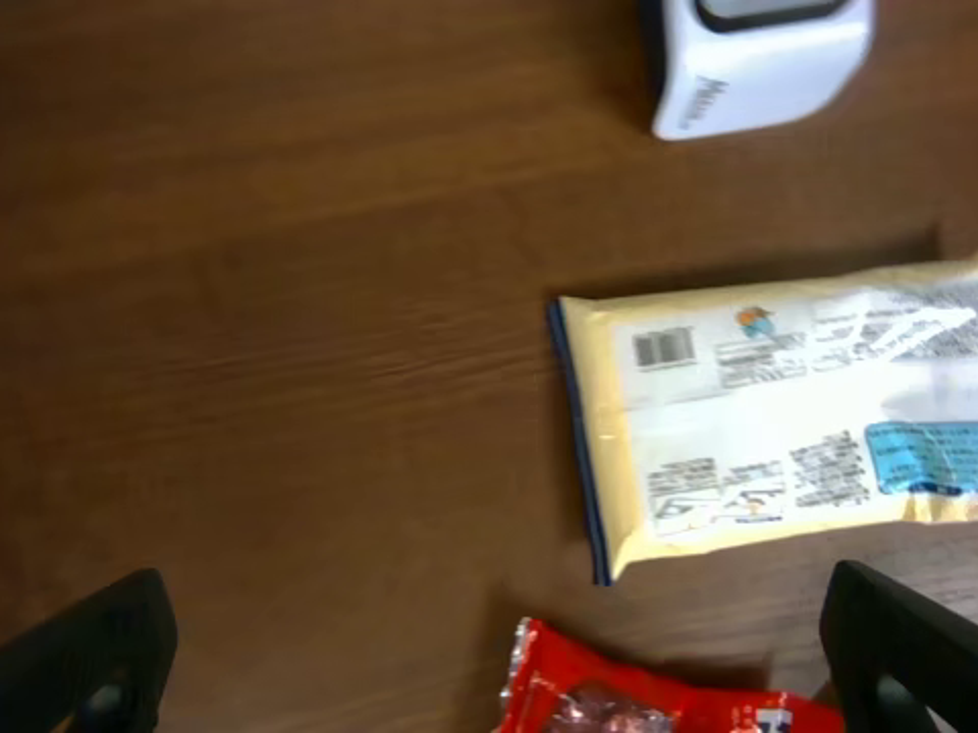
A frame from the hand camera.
**Question:** The red bag @ (575, 693) — left of the gripper or not? Yes or no?
**Answer:** no

**Question:** The yellow packet @ (807, 406) — left of the gripper or not? Yes or no?
**Answer:** no

**Question:** How much farther forward along the tool axis is the red bag @ (575, 693) than the fingertips?
**Answer:** 13.6 cm

